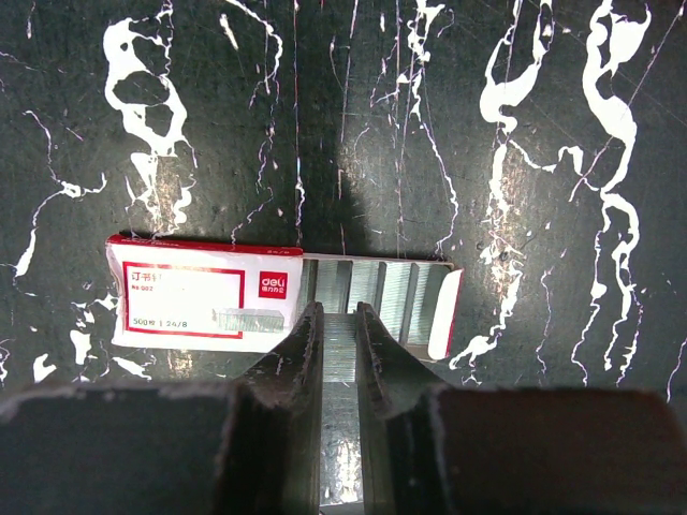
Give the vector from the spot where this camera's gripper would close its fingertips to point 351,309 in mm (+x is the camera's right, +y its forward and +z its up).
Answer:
(3, 7, 2)

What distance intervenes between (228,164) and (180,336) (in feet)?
0.213

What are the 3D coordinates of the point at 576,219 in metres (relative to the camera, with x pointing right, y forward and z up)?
(0.094, 0.170, 0.017)

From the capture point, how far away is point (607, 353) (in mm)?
190

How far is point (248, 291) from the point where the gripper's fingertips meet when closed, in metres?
0.035

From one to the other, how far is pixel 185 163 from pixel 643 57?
0.174 metres

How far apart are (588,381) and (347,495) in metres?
0.124

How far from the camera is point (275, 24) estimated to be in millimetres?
140

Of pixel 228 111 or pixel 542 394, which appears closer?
pixel 542 394

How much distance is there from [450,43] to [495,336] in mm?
118

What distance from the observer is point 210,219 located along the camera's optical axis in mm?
155

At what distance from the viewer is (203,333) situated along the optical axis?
153 mm

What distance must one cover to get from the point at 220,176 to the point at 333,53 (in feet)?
0.192

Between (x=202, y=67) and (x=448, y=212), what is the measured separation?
0.103m

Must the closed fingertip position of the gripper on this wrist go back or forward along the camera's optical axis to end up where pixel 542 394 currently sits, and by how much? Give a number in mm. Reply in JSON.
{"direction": "back", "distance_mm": 115}

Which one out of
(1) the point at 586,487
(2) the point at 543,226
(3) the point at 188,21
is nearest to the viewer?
(1) the point at 586,487

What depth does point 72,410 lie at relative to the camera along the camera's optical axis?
0.033 metres

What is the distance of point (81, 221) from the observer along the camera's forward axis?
151 mm

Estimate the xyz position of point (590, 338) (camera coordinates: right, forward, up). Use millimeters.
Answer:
(109, 187, -34)

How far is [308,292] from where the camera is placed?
15.4cm

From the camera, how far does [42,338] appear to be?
0.161 m

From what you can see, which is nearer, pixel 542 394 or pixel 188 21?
pixel 542 394

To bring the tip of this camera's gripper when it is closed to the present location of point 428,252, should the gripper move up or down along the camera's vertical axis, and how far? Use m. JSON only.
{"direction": "up", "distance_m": 0.023}

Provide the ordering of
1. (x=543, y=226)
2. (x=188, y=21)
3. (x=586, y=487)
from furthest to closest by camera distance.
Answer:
(x=543, y=226)
(x=188, y=21)
(x=586, y=487)

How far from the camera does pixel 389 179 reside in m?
0.158

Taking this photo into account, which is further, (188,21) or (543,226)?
(543,226)

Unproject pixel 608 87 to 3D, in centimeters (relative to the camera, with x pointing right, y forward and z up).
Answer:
(9.9, 15.7, 6.6)
